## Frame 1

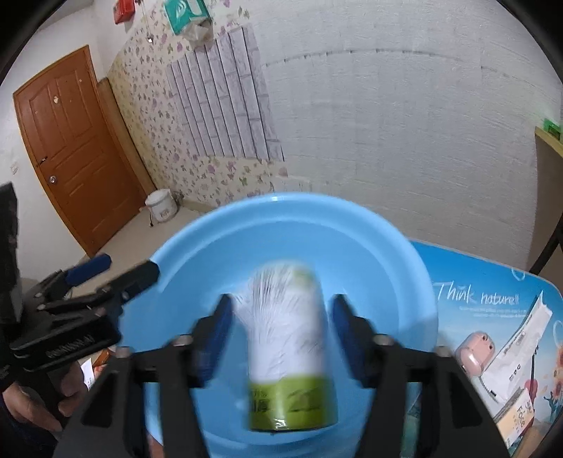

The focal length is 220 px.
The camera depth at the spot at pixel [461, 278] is 0.21 m.
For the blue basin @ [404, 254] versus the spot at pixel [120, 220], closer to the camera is the blue basin @ [404, 254].
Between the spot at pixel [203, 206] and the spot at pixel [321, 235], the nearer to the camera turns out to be the spot at pixel [321, 235].
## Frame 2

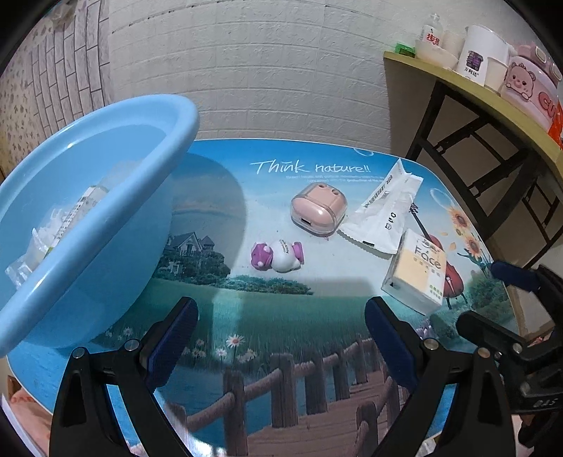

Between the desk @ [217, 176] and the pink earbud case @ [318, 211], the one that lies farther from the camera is the desk.
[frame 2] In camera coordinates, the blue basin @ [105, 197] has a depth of 0.05 m.
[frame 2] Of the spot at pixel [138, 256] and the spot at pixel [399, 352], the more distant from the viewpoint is the spot at pixel [138, 256].
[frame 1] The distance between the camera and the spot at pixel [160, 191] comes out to 1.55 m.
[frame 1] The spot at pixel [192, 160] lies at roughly 1.20 m from the camera.
